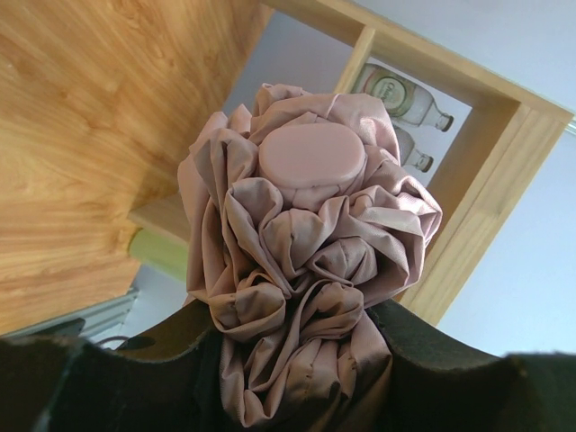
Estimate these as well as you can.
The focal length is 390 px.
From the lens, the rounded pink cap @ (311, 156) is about 83mm away.
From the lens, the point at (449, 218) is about 519mm away.
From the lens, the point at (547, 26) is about 629mm away.
